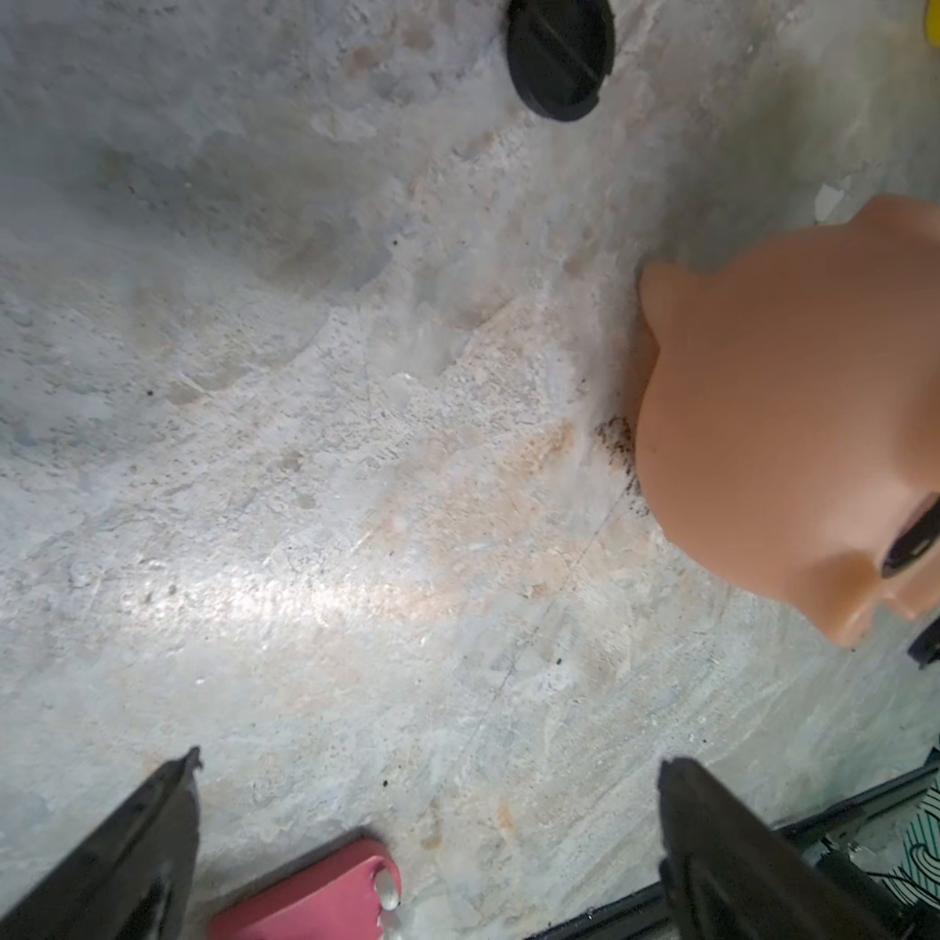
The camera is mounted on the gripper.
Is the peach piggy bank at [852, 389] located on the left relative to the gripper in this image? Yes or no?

no

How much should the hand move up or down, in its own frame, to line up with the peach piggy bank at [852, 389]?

46 mm up

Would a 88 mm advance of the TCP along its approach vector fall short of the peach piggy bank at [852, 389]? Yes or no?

no

